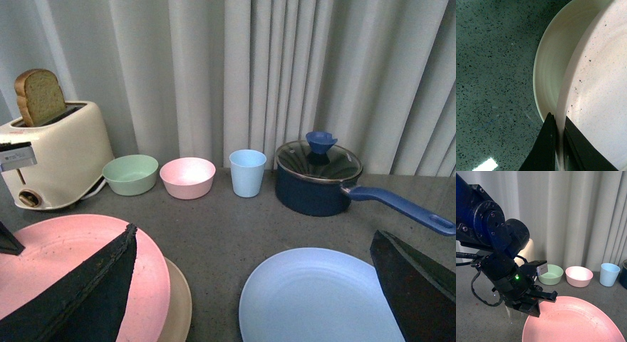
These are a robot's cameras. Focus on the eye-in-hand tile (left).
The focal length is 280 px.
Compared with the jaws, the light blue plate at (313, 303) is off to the right.
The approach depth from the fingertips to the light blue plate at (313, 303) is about 0.164 m.
